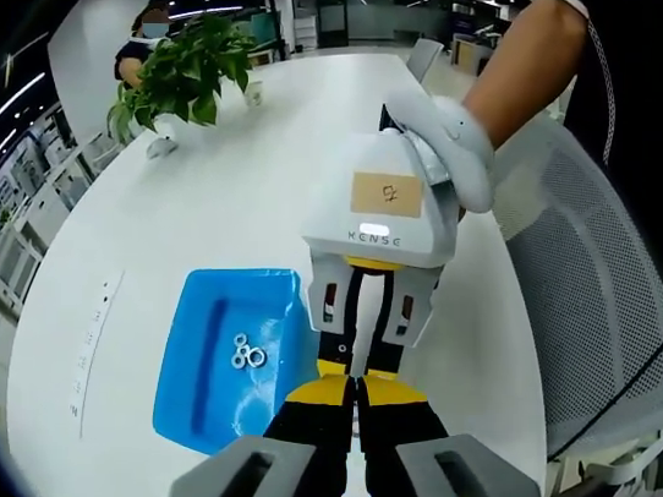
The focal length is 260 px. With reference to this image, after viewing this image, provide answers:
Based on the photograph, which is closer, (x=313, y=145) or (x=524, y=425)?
(x=524, y=425)

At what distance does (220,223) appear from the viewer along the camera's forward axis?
35.9 centimetres

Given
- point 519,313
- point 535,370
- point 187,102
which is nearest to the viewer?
point 535,370

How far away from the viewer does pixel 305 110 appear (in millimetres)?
612

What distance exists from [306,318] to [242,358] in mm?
76

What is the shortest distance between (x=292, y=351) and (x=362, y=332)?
0.071m

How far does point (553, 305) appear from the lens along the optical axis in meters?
0.223

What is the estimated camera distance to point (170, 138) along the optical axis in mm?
574

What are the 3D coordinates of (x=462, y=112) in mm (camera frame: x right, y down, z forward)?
(46, -51, 76)

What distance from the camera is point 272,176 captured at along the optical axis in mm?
418

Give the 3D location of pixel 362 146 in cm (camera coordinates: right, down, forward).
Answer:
(1.2, -4.1, 9.7)

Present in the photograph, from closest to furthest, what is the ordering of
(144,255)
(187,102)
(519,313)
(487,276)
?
(519,313) → (487,276) → (144,255) → (187,102)

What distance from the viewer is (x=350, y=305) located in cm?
16.9

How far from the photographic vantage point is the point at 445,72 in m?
3.615

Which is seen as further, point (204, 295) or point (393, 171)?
point (204, 295)

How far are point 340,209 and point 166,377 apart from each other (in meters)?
0.211

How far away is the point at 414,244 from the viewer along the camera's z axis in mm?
88

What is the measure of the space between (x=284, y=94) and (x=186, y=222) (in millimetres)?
601

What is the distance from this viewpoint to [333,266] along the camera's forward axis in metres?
0.162

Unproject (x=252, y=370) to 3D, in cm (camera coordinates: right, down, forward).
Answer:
(-7.8, 11.5, 22.0)

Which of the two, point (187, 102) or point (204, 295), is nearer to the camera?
point (204, 295)

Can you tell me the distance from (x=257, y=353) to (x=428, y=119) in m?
0.236

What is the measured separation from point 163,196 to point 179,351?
0.376 metres
